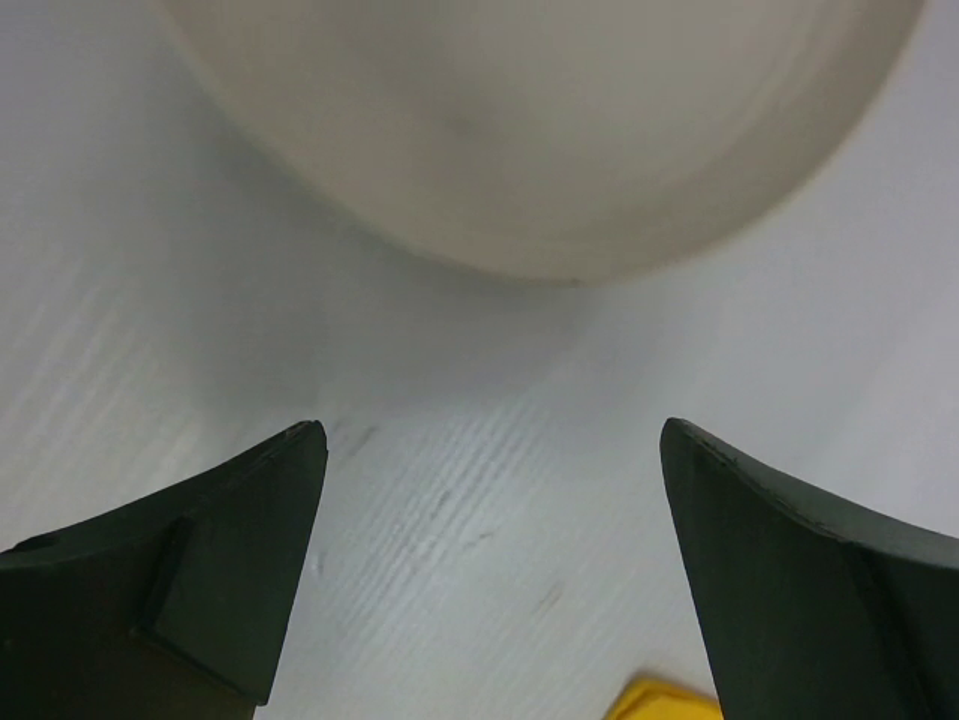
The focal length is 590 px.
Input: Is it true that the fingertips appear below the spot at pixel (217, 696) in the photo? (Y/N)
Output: N
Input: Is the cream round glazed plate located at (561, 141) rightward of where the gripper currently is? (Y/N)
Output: Y
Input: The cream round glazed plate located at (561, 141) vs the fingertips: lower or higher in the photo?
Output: higher
